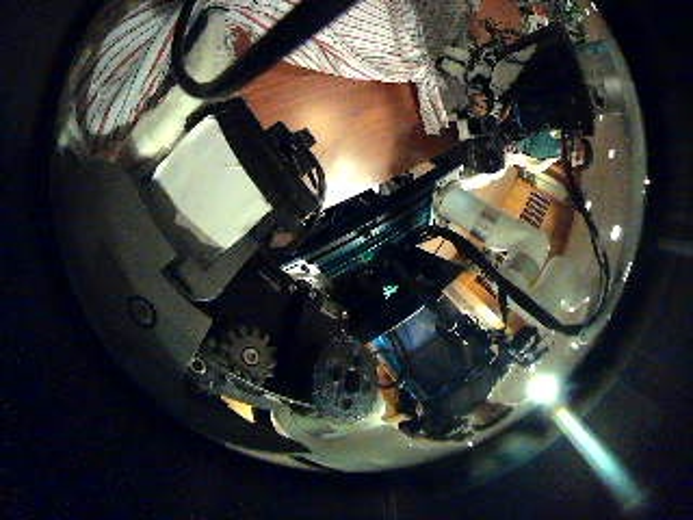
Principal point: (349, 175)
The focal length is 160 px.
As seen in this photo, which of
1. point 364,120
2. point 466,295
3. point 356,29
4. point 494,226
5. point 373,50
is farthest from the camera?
point 466,295

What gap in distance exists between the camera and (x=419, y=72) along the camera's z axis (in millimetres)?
165

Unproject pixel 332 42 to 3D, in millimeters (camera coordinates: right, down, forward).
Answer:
(-13, -107, 108)

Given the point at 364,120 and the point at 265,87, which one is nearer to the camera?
the point at 265,87

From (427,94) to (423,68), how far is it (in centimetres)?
3.5

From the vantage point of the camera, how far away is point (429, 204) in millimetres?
411

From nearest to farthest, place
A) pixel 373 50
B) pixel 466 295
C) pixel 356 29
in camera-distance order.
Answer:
pixel 356 29, pixel 373 50, pixel 466 295

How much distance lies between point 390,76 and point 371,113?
0.05m

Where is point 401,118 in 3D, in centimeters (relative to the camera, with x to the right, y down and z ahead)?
(6.6, -7.2, 19.4)

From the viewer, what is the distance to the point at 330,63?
0.12 meters

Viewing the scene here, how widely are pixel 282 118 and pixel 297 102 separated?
0.063ft

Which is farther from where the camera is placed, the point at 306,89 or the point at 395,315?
the point at 395,315

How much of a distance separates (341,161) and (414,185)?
0.26m

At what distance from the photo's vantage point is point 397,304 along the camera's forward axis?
329mm

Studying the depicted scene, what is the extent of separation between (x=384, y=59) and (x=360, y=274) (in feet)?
1.54

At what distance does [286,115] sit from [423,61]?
0.17 m

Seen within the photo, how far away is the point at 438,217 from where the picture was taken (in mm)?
446

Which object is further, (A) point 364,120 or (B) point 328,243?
(B) point 328,243

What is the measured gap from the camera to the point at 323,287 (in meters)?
0.34

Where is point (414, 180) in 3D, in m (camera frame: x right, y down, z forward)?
(0.166, 0.014, 0.396)

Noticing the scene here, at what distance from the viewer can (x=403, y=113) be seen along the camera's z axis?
19.3 cm

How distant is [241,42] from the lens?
7.9 centimetres

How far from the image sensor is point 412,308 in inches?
11.55
